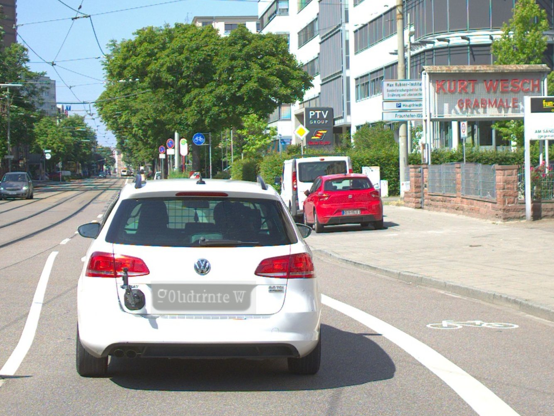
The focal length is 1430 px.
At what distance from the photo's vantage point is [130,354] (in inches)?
352

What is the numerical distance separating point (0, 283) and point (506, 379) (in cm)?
1058

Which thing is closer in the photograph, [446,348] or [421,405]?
[421,405]

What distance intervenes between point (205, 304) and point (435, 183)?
124 ft

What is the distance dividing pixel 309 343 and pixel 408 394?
38.4 inches

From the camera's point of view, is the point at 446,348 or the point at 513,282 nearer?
the point at 446,348

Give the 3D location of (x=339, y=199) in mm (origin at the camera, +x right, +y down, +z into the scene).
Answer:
(1550, -201, 35330)

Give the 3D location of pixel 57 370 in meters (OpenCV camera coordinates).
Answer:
(-1.67, 1.22, 10.83)

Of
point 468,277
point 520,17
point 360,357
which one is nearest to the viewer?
point 360,357

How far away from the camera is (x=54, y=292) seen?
708 inches

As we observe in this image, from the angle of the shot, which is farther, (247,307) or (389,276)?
(389,276)

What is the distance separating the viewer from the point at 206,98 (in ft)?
231

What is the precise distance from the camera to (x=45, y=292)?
18.0m

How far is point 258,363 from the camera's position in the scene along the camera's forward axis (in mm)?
9125

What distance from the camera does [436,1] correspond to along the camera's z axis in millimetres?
71891

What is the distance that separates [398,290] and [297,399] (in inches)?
349

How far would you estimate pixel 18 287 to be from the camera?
18.8m

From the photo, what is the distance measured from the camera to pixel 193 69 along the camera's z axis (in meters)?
73.7

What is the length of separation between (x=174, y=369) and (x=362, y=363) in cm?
255

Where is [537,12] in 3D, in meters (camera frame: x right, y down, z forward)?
(12.00, -8.94, 65.66)

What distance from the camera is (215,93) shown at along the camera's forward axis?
7049 centimetres

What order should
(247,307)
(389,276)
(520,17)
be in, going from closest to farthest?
(247,307), (389,276), (520,17)

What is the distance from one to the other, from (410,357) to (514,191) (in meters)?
22.3
